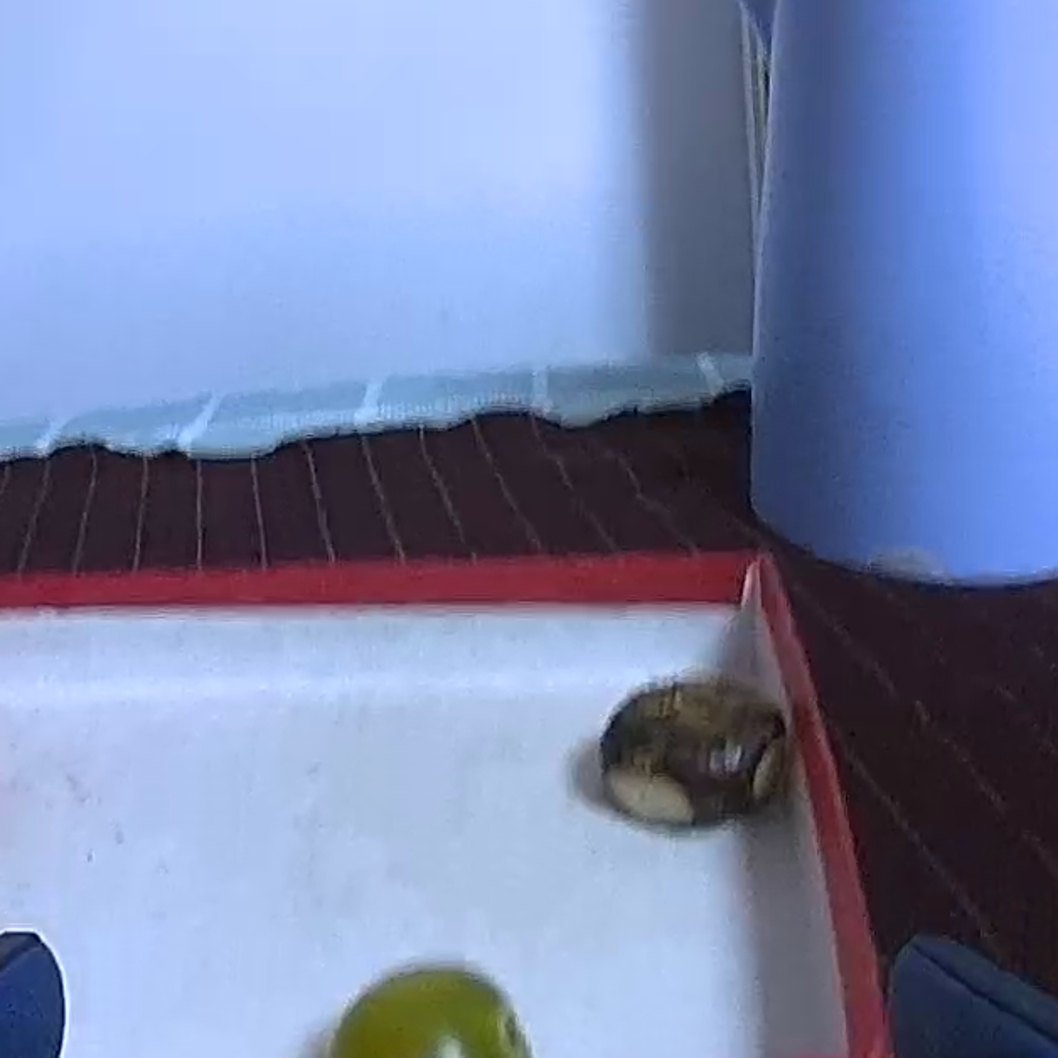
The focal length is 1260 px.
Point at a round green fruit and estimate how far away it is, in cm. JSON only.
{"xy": [430, 1033], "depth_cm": 20.0}
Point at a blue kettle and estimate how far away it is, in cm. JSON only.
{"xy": [957, 241], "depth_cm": 37.2}
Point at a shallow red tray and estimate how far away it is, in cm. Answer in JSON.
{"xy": [834, 898], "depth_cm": 22.6}
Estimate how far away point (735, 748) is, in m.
0.281
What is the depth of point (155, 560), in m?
0.475
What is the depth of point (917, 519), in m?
0.406
